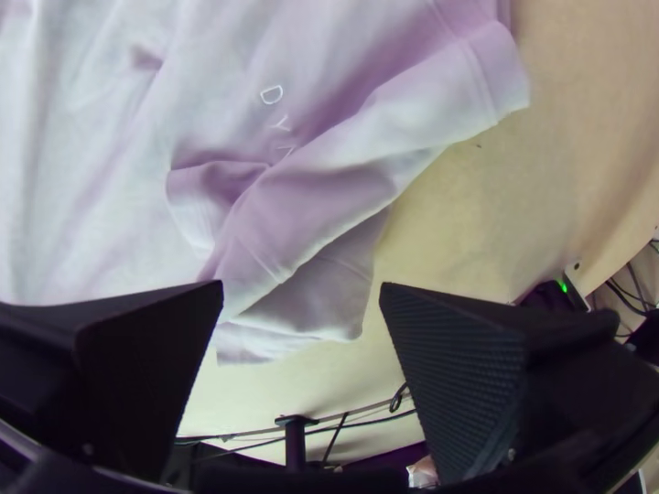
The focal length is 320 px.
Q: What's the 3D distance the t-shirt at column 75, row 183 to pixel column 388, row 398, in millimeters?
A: About 409 mm.
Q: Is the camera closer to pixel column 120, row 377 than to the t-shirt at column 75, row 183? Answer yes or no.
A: yes
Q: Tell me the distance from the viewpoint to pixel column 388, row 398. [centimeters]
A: 38.0 cm, roughly.
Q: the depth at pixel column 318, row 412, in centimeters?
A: About 39.0 cm from the camera.
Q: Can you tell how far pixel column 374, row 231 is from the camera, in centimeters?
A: About 16.6 cm from the camera.
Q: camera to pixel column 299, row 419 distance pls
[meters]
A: Roughly 0.399 m.
